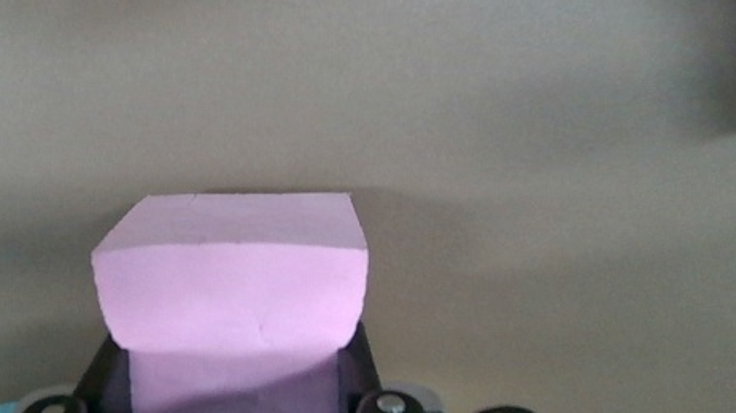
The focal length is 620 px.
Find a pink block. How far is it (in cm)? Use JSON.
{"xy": [231, 294], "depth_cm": 13.2}
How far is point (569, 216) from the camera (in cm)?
21.0
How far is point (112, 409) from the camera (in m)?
0.13
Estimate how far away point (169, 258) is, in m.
0.13
